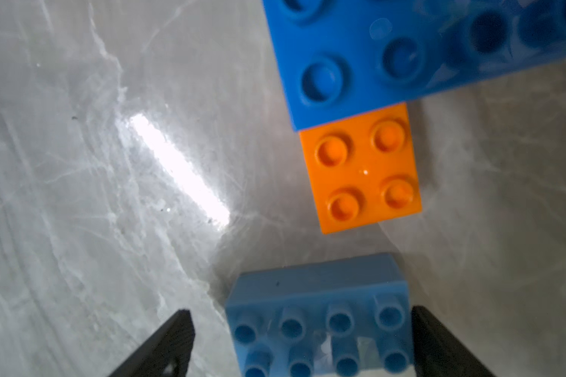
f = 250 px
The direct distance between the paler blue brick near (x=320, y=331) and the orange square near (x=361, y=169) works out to 5.3 centimetres.
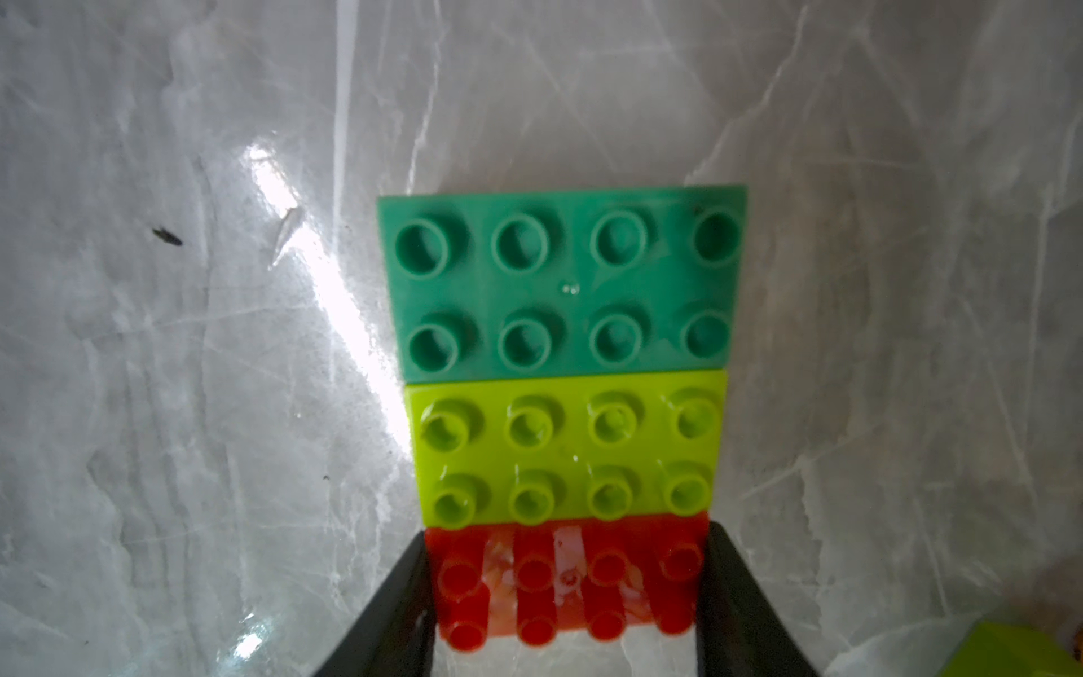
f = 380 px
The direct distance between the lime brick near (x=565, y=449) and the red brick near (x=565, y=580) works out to 3.0 centimetres.
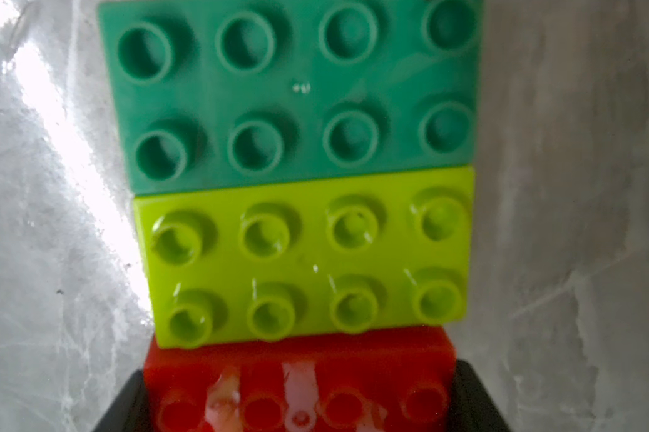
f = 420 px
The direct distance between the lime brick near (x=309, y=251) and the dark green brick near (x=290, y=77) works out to 3.0 centimetres.
